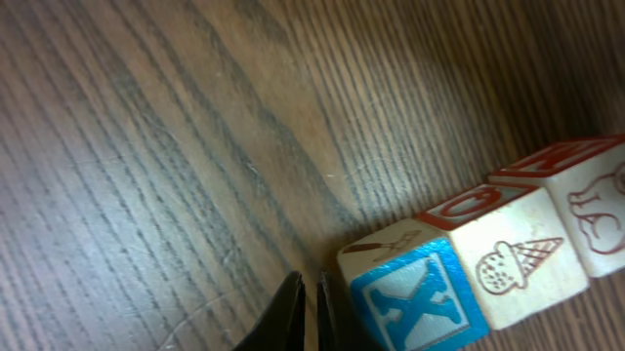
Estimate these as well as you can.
Q: For alignment with the blue-faced block, what lateral step should the arm take?
1. right by 0.028 metres
2. left by 0.028 metres
A: 1. right by 0.028 metres
Q: Estimate how far from the lens the blue-faced block is.
1. 0.044 metres
2. 0.084 metres
A: 2. 0.084 metres
